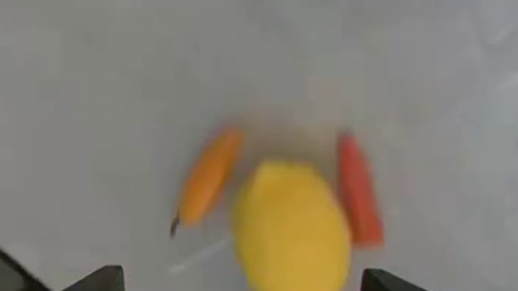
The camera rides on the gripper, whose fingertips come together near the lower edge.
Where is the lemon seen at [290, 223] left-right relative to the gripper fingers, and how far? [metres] right: 0.025 m
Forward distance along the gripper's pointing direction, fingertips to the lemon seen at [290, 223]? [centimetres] 7.3 cm
